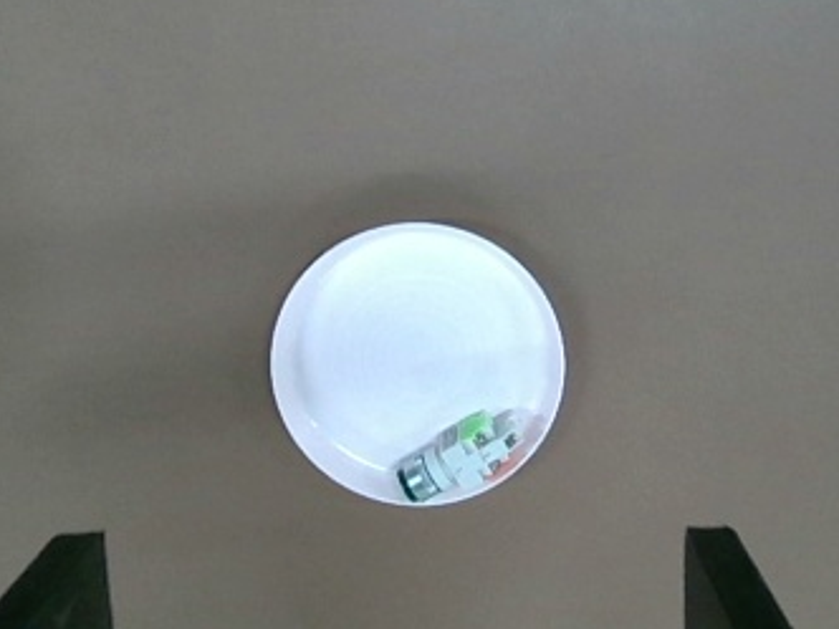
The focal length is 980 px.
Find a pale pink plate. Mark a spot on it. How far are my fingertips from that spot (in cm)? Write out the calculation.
Where the fingertips would meet: at (396, 549), depth ≈ 16.4 cm
Pale pink plate: at (392, 339), depth ≈ 62.3 cm
Ahead = object depth - fingertip depth = 62.3 - 16.4 = 45.9 cm
Right of the fingertips ≈ -3.2 cm
Down from the fingertips ≈ 3.3 cm
Total distance = √(ahead² + right² + down²) = √(45.9² + (-3.2)² + 3.3²) = 46.1 cm
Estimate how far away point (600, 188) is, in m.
0.612
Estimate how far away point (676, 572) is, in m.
0.648
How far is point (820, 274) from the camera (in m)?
0.618
